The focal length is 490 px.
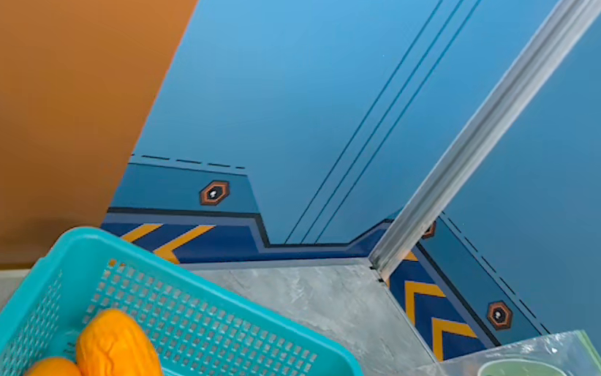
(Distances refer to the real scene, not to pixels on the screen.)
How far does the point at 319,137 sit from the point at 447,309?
1.434 ft

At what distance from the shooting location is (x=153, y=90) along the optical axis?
50.5cm

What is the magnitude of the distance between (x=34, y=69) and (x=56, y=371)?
0.809 ft

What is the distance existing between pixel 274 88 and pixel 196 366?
312 mm

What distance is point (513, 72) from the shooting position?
0.82 meters

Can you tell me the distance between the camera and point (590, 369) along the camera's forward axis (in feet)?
2.01

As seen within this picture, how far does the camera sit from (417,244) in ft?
3.23

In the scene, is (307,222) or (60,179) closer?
(60,179)

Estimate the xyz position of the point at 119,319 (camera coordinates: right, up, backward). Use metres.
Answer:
(-0.178, -0.119, -0.492)

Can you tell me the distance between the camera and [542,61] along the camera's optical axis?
79.8cm

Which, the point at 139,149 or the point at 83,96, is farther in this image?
the point at 139,149

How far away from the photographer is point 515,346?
65.1 cm

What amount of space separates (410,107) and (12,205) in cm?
54.9

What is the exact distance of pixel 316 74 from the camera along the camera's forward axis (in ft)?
2.01

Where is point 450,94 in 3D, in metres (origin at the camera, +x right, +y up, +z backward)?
(0.243, 0.145, -0.792)

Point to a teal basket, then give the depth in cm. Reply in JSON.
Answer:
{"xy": [211, 295], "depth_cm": 53.3}

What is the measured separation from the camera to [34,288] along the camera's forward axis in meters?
0.42

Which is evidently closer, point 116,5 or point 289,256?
point 116,5
